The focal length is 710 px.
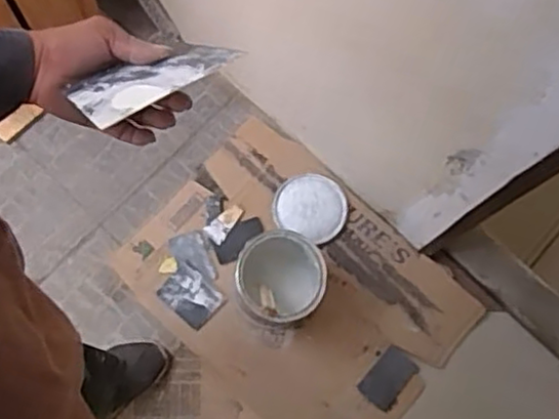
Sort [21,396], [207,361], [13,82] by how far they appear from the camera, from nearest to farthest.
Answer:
[21,396]
[13,82]
[207,361]

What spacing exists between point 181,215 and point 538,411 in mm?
871

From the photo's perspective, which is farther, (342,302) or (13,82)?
(342,302)

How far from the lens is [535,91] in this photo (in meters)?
0.872

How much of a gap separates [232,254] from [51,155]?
48.3 cm

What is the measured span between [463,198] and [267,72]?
481 millimetres

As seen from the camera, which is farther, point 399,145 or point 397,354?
point 397,354

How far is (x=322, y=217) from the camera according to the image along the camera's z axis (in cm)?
160.1

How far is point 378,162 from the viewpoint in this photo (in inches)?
55.15

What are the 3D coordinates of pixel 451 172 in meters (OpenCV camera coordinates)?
(0.282, -0.061, 1.181)

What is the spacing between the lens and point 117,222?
1581 mm

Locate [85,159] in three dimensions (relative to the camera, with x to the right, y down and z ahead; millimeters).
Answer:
(-452, -117, 1624)

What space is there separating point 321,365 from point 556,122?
819mm

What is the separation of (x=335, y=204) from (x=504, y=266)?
398 millimetres

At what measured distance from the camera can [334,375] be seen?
60.28 inches

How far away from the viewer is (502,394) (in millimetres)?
1562

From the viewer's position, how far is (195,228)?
1.577 meters

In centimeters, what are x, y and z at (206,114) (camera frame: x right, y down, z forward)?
(-17.3, -22.7, 167.0)

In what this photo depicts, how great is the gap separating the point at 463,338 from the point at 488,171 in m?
0.600

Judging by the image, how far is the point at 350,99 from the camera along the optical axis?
125.2 cm

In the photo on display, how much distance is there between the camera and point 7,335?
374 mm

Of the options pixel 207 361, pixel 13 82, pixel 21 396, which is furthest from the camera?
pixel 207 361

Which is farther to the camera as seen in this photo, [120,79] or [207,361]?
[207,361]
